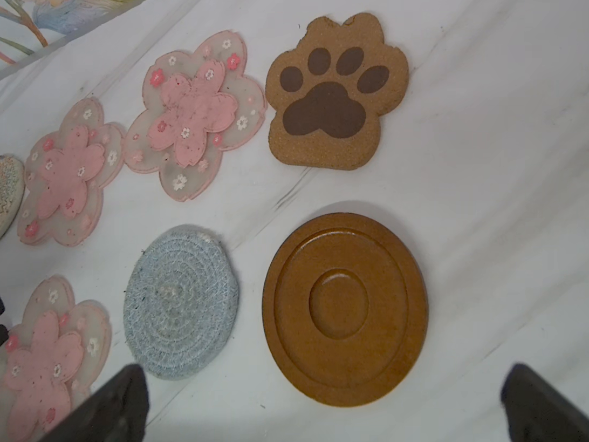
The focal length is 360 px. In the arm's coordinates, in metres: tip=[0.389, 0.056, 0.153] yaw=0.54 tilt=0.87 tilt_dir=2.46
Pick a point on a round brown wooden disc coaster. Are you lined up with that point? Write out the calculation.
Round brown wooden disc coaster: pixel (343, 310)
Where the gripper would land, going straight down: (402, 347)
Error right in the picture ≈ -0.035 m
Error up in the picture ≈ 0.019 m
Picture right, in the arm's axes = (cos(yaw), sin(yaw)) = (cos(0.54), sin(0.54)) = (0.858, 0.514)
Picture up, in the arm's axes = (-sin(yaw), cos(yaw)) = (-0.514, 0.858)
Move = error right × picture right + error up × picture up = -0.035 × (0.858, 0.514) + 0.019 × (-0.514, 0.858) = (-0.040, -0.002) m
New position = tip + move = (0.389, 0.056) + (-0.040, -0.002) = (0.349, 0.054) m
Length of the move = √((-0.040)² + (-0.002)²) = 0.040 m
Lined up (within 0.02 m)? 0.040 ≥ 0.02, so no
